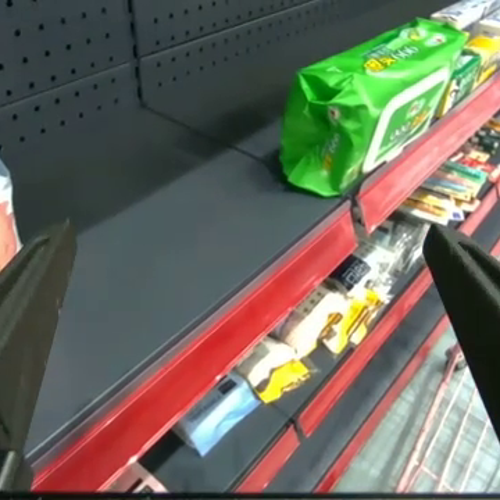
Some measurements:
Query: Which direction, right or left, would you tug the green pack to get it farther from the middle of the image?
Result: right
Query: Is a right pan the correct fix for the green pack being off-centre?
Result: yes
